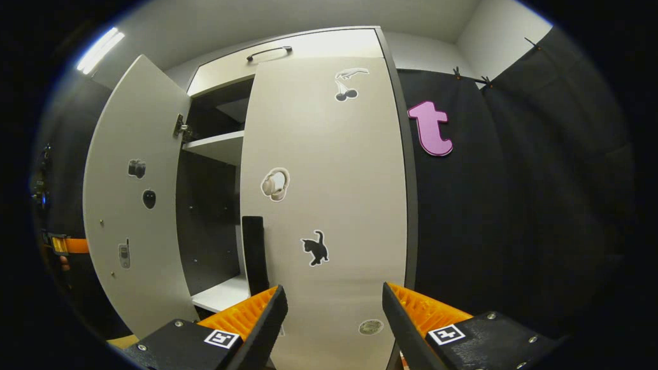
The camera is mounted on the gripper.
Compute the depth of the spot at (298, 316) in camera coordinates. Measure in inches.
9.6 in
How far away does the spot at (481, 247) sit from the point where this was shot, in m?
0.521 m
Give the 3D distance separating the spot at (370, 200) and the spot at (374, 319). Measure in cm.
20.2 cm
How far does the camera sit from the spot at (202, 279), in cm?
46.1 cm
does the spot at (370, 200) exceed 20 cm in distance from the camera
yes
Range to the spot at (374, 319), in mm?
231 mm
